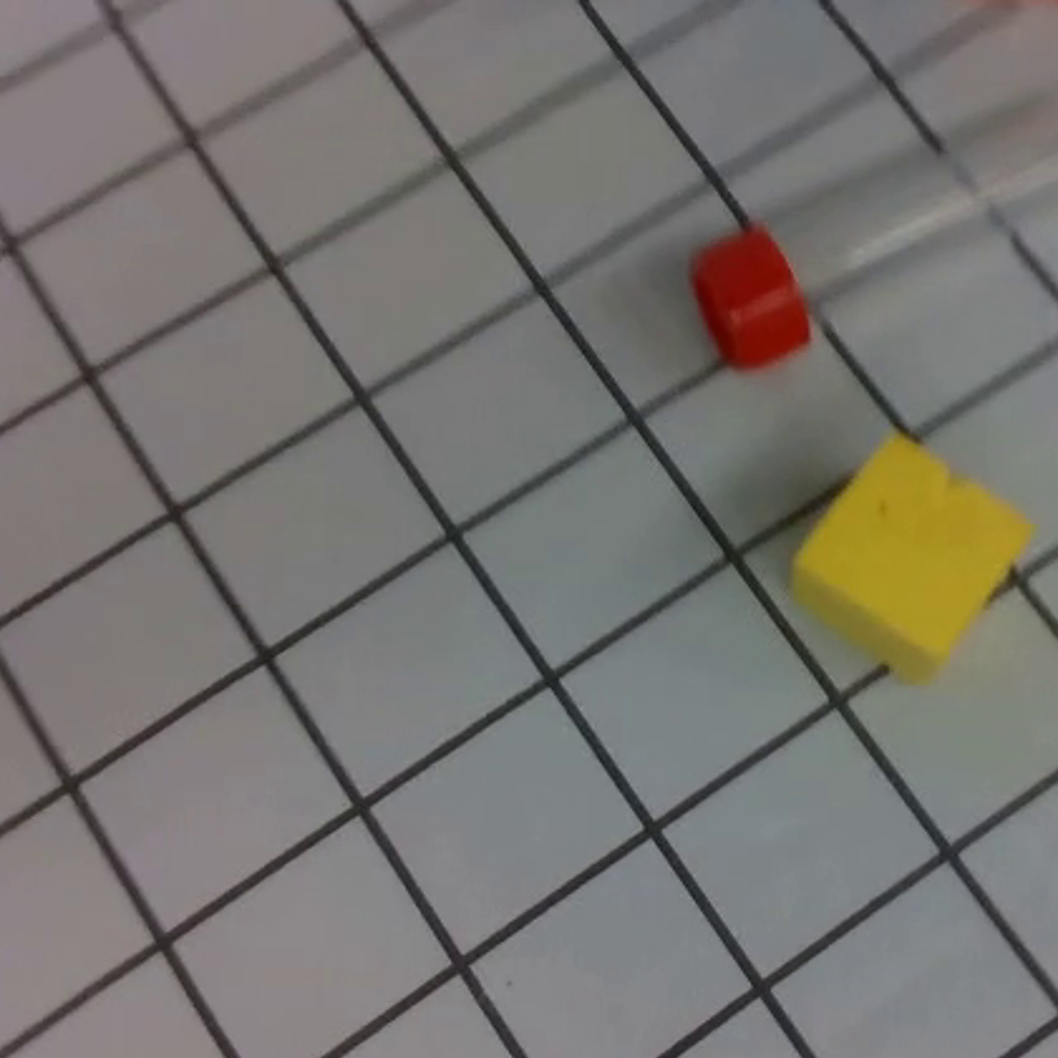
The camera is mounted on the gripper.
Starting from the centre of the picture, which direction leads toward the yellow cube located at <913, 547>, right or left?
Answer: right
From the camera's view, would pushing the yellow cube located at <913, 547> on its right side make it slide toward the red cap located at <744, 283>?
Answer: yes
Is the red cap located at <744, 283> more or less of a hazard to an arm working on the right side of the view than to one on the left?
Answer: more
